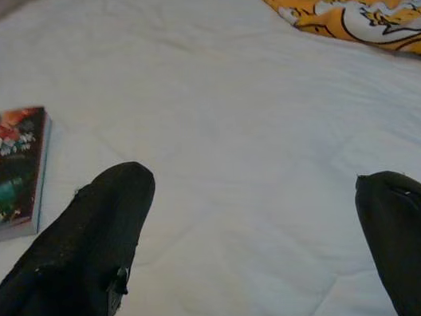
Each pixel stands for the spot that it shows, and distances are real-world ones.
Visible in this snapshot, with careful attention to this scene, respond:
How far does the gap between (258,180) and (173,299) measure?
145 mm

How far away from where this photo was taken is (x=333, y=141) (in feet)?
1.271

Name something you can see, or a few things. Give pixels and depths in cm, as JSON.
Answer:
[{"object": "book", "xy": [2, 167], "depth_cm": 35.5}]

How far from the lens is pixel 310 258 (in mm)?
275

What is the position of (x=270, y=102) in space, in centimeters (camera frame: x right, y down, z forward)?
(8.6, -8.0, 46.5)

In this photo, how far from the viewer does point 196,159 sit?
0.373 m

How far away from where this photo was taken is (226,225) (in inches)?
11.82

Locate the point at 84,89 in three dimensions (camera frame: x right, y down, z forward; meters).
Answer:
(-0.197, -0.107, 0.520)

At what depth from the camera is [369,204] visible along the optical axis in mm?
92

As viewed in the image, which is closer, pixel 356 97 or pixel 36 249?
pixel 36 249

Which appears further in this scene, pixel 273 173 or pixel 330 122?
pixel 330 122

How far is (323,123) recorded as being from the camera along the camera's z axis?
1.373ft

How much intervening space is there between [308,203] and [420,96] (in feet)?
0.965

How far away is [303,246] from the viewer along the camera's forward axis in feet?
0.923

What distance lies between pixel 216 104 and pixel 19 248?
11.65 inches

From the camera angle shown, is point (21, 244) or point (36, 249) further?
point (21, 244)

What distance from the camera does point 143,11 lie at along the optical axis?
0.866 meters
